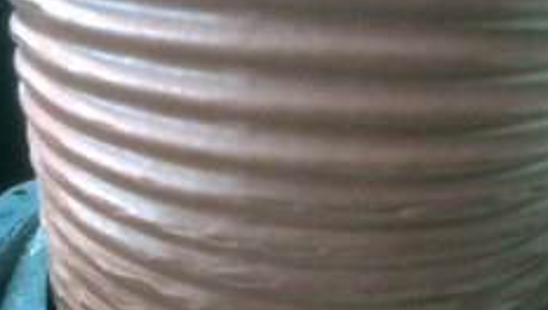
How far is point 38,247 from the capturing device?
7.5 centimetres

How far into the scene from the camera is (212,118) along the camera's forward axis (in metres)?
0.048

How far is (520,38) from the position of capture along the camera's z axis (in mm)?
51

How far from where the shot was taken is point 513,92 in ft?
0.174

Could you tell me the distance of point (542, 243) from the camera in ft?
0.205

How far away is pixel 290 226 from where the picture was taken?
0.050 m

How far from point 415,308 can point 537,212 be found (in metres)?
0.019

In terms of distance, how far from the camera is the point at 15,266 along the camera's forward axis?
7.0 centimetres

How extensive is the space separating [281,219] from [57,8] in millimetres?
31

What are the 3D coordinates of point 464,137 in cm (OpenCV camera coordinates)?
(1.9, -0.2, 5.2)

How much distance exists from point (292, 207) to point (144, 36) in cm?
2.2

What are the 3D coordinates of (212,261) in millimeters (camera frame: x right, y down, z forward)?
(-6, 11, 52)

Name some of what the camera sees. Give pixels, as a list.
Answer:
- cup [313,172]

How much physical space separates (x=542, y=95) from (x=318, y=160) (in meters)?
0.026

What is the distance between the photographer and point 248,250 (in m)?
0.051
